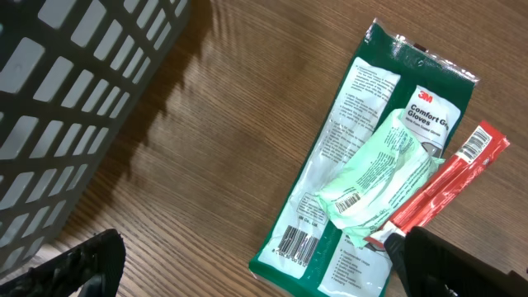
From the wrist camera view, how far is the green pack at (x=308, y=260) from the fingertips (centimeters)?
19.7 cm
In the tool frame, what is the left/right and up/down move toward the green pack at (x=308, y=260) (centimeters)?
right by 4.5 cm; down by 14.7 cm
